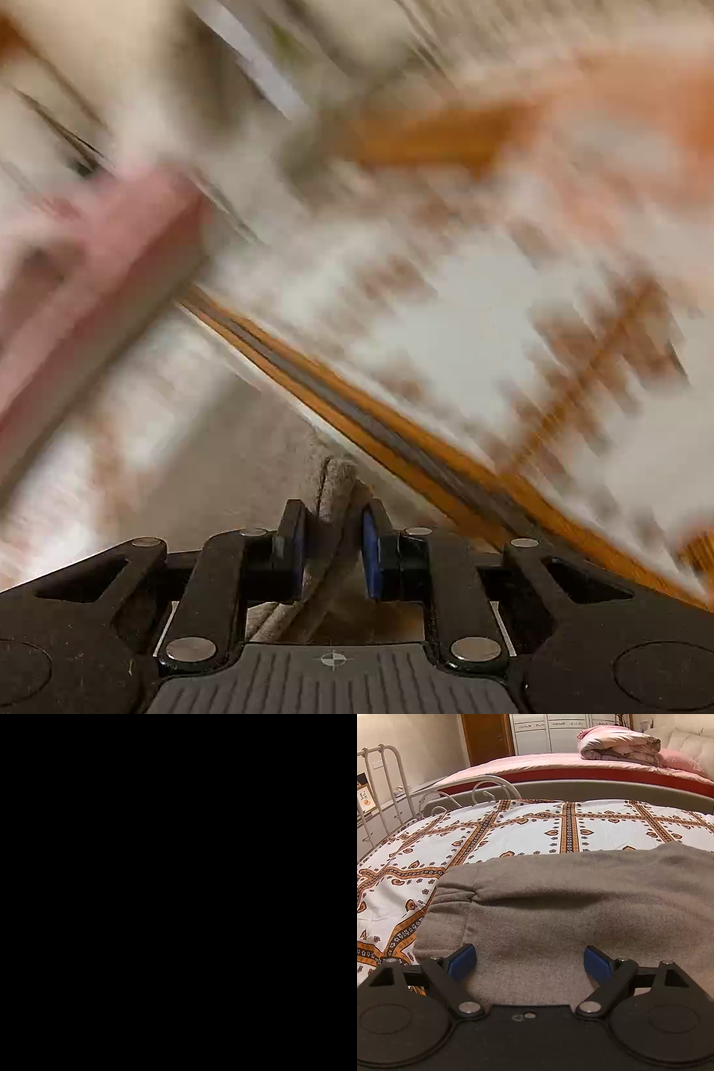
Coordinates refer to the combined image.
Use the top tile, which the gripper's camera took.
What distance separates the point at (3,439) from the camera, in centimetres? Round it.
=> 99
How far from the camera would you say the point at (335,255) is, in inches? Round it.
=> 19
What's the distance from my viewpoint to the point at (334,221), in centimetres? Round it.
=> 54
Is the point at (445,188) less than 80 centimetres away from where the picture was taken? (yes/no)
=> Yes.
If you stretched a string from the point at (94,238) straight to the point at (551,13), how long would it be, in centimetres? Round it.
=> 122
